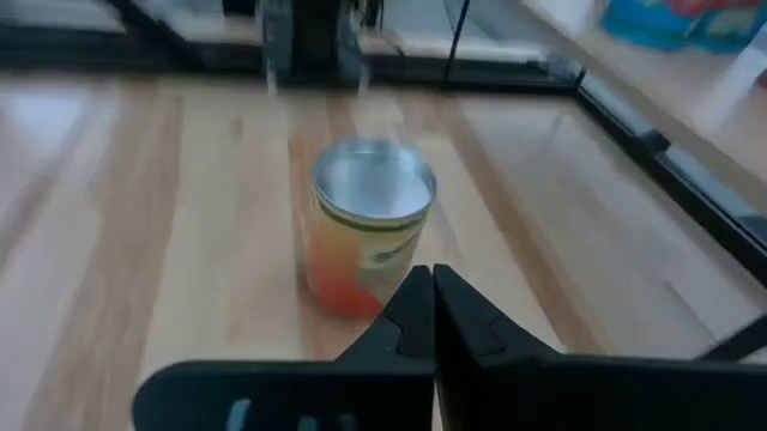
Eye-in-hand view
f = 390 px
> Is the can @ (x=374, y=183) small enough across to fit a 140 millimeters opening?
Yes
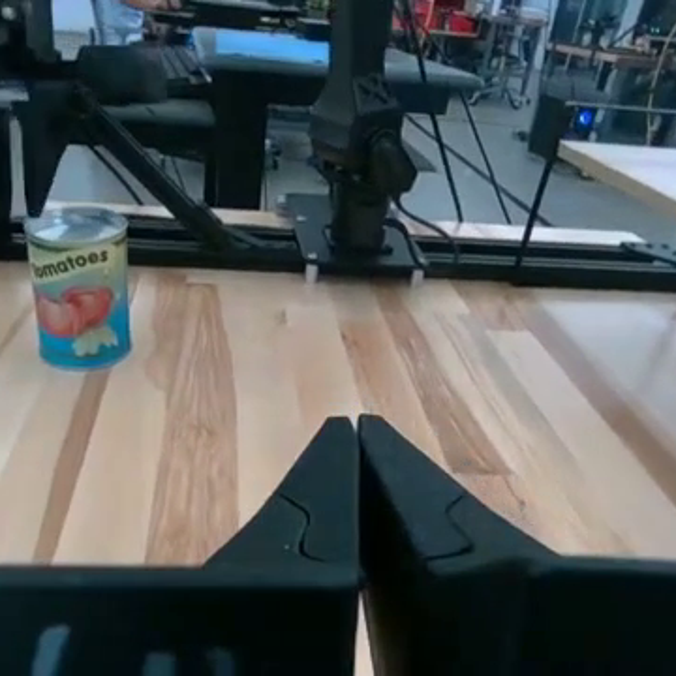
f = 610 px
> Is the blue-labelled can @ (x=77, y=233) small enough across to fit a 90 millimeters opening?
Yes
